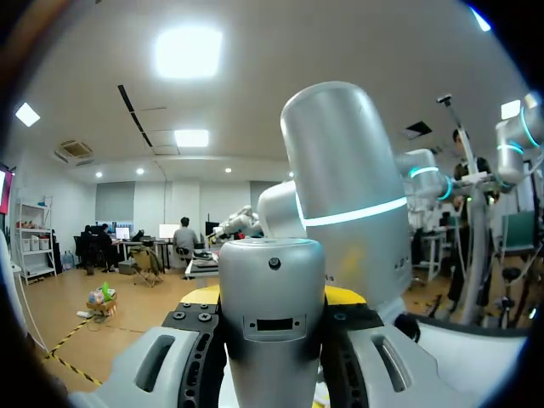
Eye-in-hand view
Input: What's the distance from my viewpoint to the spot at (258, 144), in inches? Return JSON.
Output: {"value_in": 132.3}
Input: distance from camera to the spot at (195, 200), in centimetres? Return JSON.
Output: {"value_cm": 453.0}
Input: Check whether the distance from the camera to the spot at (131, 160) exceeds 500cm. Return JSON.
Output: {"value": false}
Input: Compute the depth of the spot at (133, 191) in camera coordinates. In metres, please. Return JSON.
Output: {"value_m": 4.010}
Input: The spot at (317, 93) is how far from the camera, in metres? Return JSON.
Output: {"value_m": 0.117}
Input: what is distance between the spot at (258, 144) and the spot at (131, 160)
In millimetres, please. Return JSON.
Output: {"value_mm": 2908}
